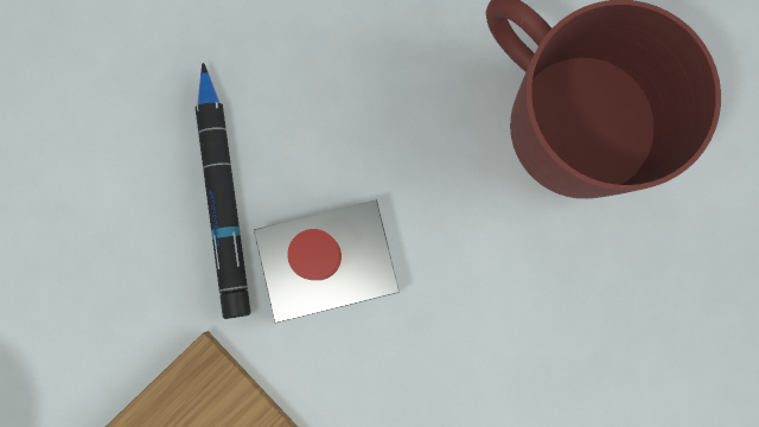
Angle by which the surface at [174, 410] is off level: 0°
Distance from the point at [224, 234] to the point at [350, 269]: 66 mm
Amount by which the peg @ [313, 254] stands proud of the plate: 25 mm
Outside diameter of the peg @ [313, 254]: 24 mm
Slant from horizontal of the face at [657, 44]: 87°
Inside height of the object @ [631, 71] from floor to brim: 66 mm
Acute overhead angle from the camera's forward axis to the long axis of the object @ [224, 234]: 7°
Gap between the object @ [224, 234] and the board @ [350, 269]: 8 mm
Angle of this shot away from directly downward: 6°
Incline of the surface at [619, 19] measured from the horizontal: 87°
